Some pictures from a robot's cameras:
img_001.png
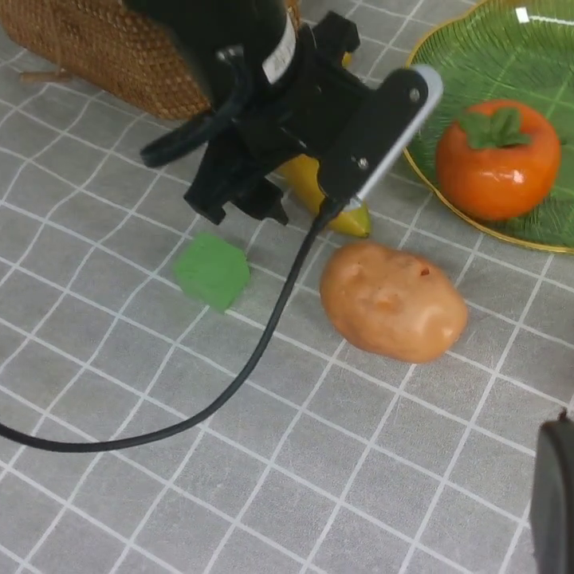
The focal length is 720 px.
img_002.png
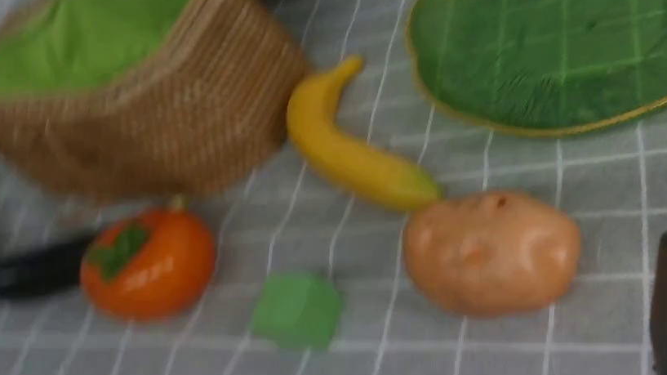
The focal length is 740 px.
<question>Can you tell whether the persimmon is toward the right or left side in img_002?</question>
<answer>Left</answer>
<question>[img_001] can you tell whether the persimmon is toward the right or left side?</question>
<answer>Right</answer>
